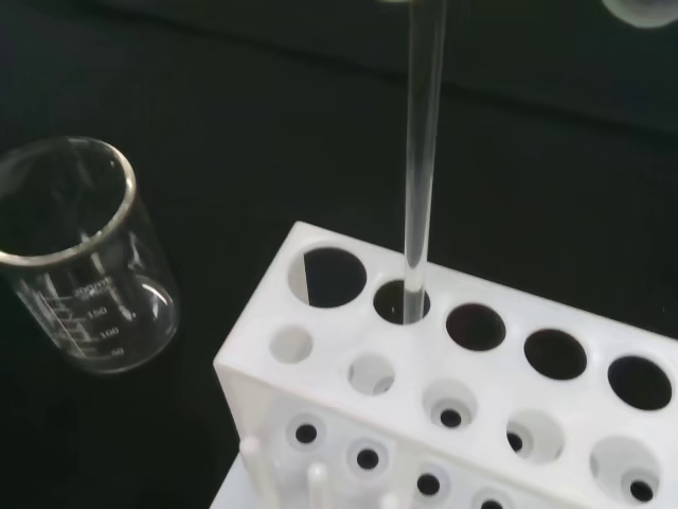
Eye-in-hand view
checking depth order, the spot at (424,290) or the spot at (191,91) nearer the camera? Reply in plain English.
The spot at (424,290) is nearer the lens.
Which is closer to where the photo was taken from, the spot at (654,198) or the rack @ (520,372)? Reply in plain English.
Closer: the rack @ (520,372)
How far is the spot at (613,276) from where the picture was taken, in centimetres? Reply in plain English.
It's 35.4 cm away.
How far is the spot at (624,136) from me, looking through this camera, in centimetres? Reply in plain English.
Close to 41.7 cm.
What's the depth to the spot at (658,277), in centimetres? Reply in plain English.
Its depth is about 35.3 cm.
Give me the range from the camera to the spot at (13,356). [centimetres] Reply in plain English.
Estimated at 32.8 cm.
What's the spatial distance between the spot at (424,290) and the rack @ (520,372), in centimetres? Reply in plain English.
Estimated: 4.6 cm.
